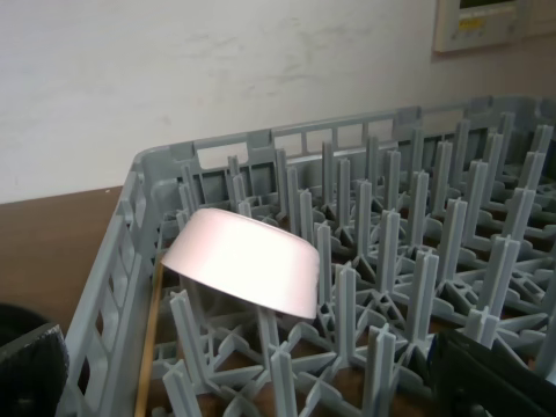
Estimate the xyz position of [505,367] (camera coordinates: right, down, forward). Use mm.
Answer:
(43, 30, 75)

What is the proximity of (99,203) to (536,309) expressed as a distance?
1.793ft

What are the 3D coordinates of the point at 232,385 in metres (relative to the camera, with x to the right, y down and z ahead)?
(-0.033, 0.125, 0.263)

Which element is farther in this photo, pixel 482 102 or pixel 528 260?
pixel 482 102

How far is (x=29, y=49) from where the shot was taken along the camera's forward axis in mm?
498

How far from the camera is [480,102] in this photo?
497 millimetres

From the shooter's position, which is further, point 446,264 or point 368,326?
point 446,264

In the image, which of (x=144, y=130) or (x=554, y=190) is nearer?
(x=554, y=190)

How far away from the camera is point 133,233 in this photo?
1.093 feet

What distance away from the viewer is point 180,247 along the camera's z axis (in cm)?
25.4

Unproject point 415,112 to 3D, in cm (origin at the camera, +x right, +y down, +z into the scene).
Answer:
(17.1, -12.1, 49.0)

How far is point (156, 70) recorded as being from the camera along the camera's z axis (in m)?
0.54

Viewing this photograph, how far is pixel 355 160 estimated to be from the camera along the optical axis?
1.514ft

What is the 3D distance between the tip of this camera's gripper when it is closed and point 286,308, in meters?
0.14

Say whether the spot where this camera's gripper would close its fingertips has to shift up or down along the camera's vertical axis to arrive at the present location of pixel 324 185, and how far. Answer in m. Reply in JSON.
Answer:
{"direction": "up", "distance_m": 0.062}

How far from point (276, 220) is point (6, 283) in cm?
32.3

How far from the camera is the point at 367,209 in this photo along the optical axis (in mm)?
351

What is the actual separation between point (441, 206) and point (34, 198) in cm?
61.6

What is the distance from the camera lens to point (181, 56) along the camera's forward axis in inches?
21.19

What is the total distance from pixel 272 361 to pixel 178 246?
10.6cm

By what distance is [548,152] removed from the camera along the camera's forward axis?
0.46m

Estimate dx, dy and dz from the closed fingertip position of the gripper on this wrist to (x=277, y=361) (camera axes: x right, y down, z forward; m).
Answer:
(0.009, 0.043, 0.095)

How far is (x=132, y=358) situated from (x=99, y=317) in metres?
0.04

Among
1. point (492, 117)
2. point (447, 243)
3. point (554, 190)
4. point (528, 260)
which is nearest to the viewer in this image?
point (447, 243)

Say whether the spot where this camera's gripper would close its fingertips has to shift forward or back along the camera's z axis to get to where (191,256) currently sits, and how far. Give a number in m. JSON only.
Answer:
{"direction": "forward", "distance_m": 0.145}

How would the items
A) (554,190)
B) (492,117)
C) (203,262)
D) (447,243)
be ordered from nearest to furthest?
(203,262)
(447,243)
(554,190)
(492,117)

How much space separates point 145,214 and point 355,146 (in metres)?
0.26
